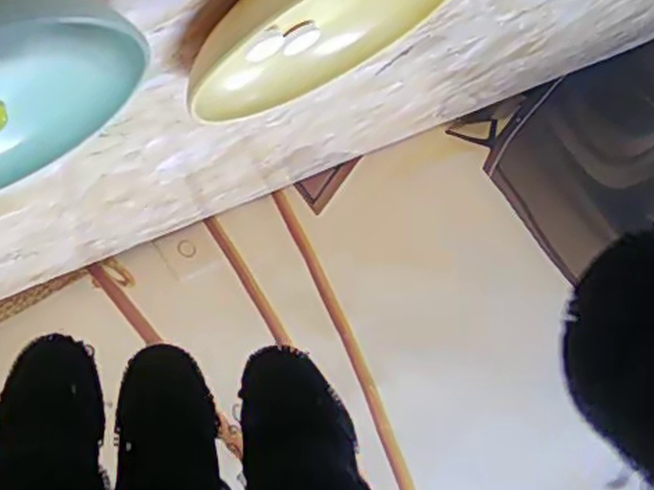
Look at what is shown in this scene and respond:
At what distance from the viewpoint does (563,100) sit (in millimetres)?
922

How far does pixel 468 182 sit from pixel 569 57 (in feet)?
0.49

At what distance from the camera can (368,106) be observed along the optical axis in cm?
49.3

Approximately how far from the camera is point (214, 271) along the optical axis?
0.58m

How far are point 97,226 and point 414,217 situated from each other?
0.34 m

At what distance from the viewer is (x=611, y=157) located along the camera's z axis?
92.5 centimetres

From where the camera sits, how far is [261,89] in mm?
269

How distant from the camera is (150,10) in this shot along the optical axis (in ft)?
0.67

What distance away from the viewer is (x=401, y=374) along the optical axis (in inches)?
24.57

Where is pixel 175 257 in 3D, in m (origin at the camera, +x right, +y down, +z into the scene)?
(-0.117, 0.009, 0.570)

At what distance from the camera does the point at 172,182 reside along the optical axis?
0.42 m

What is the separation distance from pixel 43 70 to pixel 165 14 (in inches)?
1.80

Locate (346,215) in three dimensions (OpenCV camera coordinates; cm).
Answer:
(1.3, -2.5, 66.0)

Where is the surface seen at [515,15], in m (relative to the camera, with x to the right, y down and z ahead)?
(0.104, -0.131, 0.457)

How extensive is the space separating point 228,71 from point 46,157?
65 millimetres

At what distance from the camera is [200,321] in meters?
0.56
